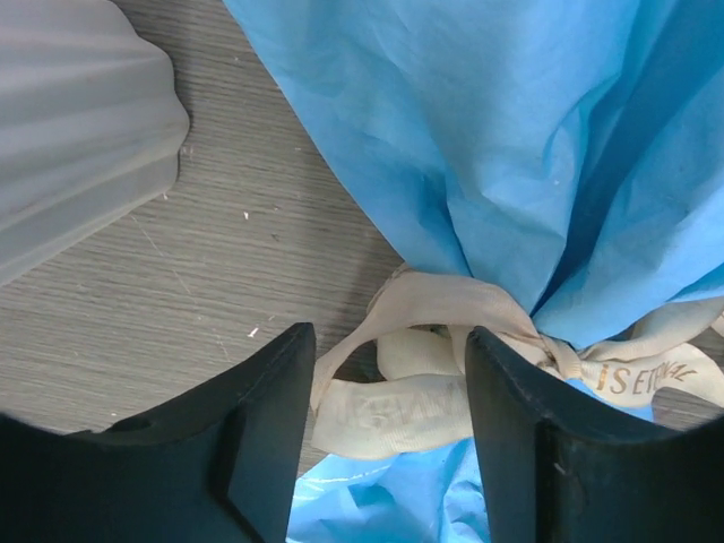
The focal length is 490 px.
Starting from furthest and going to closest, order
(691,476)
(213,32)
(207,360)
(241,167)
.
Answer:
(207,360) > (241,167) > (213,32) > (691,476)

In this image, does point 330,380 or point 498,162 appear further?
point 330,380

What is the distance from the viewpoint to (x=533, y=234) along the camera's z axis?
141 mm

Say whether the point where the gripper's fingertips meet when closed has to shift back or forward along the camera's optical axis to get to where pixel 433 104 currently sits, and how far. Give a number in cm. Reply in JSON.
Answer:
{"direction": "back", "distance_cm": 2.5}

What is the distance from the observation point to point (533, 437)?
0.231ft

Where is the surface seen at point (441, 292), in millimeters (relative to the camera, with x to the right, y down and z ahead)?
(26, 7, 156)

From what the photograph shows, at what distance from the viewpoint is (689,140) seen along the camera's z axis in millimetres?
103

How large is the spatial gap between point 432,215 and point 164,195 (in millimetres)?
117

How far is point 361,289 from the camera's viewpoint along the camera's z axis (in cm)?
21.7

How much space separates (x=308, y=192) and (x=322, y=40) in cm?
7.8

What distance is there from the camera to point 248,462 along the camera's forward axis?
0.081 m

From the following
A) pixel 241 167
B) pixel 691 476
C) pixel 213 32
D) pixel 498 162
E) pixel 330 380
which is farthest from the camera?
pixel 241 167

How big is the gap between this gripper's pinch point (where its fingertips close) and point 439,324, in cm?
1.8

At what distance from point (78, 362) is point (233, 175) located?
134mm

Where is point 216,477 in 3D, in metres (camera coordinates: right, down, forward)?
(-0.020, 0.028, 0.068)

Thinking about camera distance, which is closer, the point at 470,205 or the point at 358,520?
the point at 470,205

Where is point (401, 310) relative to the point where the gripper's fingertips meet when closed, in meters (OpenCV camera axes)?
(0.005, -0.007, 0.010)

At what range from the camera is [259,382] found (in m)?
0.097

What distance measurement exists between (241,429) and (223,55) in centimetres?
15.2

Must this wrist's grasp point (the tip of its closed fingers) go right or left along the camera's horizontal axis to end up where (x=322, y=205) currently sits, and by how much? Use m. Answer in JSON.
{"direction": "left", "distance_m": 0.023}

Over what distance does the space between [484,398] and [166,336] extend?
0.179 m

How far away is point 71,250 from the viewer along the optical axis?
0.744 ft

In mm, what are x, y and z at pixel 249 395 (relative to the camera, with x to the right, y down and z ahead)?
(-20, 23, 90)

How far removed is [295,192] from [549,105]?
0.113 meters

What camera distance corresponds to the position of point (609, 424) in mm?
70

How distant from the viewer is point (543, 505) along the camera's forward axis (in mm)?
66

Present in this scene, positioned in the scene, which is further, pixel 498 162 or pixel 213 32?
pixel 213 32
